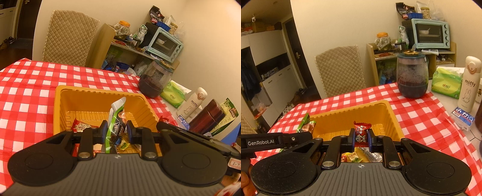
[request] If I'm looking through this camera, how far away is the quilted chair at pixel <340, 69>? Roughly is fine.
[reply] Roughly 1040 millimeters.
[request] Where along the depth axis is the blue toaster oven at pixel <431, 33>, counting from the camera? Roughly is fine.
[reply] Roughly 783 millimeters.
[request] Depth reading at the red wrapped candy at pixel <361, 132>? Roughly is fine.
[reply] Roughly 128 millimeters.
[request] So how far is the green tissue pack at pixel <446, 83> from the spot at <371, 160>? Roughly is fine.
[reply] Roughly 401 millimeters.
